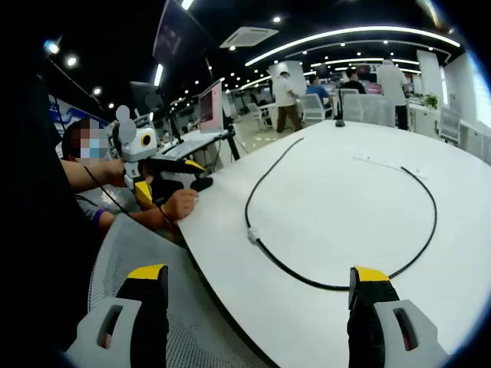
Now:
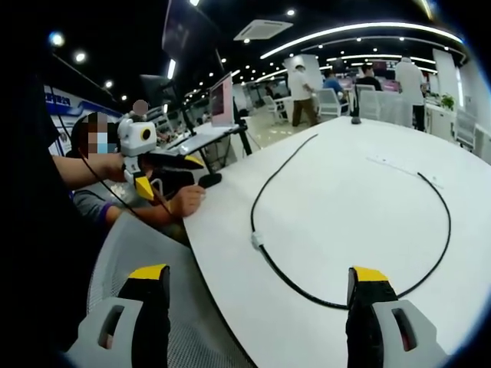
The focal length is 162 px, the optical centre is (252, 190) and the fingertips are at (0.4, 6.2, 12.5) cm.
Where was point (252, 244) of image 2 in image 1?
[249, 239]
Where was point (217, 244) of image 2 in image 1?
[214, 242]
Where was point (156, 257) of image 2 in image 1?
[154, 257]
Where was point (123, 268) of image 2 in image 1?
[122, 269]
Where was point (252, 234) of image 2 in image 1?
[248, 229]
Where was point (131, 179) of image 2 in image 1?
[131, 183]
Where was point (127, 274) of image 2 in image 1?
[126, 274]
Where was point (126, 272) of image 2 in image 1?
[125, 272]
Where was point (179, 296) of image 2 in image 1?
[176, 296]
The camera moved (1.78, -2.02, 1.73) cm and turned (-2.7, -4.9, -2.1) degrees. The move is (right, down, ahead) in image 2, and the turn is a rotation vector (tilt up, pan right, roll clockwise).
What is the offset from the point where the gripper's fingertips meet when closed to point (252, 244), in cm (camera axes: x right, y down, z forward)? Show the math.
Match in image 1: (249, 239)
Lens distortion: small
Corrected for the turn = (249, 239) rotated by (2.7, 4.9, 2.1) degrees = (261, 231)
Disparity in y = 231 - 244 = -13 px
Pixels from centre = 231 - 190 = 41 px
Depth = (focal length · move down - pixels from centre · move ahead) / disparity = (162 · (-2.02) - 41 · 1.73) / (-13) = (-327.24 - 70.93) / (-13) = -398.17 / (-13) = 30.6 cm
Right of the camera ≈ -0.1 cm
Down from the camera ≈ 10.6 cm
Offset = (right, down, depth) - fingertips = (-0.1, 10.6, 30.6) - (0.4, 6.2, 12.5) = (-0.5, 4.4, 18.1) cm
If I closed now, would that point be between the fingertips? no
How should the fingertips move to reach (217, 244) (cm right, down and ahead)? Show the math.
Match in image 1: (214, 242)
Lens distortion: small
Corrected for the turn = (214, 242) rotated by (2.7, 4.9, 2.1) degrees = (227, 232)
Disparity in y = 232 - 244 = -12 px
Pixels from centre = 232 - 190 = 42 px
Depth = (focal length · move down - pixels from centre · move ahead) / disparity = (162 · (-2.02) - 42 · 1.73) / (-12) = (-327.24 - 72.66) / (-12) = -399.9 / (-12) = 33.3 cm
Right of the camera ≈ -7.7 cm
Down from the camera ≈ 11.6 cm
Offset = (right, down, depth) - fingertips = (-7.7, 11.6, 33.3) - (0.4, 6.2, 12.5) = (-8.1, 5.4, 20.8) cm
If I closed now, would that point be between the fingertips? no
